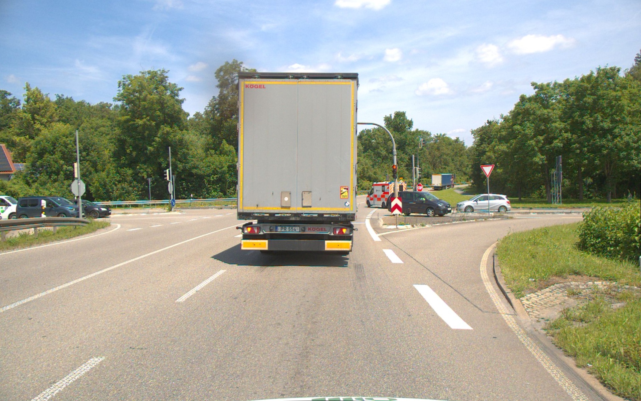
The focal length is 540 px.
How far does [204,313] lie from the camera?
698 centimetres

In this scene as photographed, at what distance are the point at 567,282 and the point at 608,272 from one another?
0.85 m

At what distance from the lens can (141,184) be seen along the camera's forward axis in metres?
59.6

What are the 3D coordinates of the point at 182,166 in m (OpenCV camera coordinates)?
(-16.40, -3.40, 61.82)

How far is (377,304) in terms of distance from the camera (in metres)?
7.69

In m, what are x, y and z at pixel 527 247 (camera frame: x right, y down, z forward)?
(4.95, 1.18, 13.24)

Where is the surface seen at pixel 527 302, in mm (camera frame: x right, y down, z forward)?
(2866, 1423, 7643)

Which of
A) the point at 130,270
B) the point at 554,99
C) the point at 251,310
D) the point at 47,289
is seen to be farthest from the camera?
the point at 554,99

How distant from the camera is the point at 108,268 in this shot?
11.1 m

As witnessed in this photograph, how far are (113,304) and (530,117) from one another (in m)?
55.0

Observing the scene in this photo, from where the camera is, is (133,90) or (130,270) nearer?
(130,270)

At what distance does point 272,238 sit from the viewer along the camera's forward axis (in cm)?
1202

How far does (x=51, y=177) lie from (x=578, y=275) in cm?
6724

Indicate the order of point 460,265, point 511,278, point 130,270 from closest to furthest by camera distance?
point 511,278, point 130,270, point 460,265

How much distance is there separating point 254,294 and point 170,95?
58.7 metres

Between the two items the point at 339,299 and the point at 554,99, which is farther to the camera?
the point at 554,99

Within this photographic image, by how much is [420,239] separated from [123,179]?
160 ft

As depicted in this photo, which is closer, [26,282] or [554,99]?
[26,282]

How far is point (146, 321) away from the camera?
6573 millimetres

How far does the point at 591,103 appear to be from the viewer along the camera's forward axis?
54204 millimetres

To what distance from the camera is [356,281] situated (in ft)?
32.1

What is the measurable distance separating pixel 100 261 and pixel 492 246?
11140mm

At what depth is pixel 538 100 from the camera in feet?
187
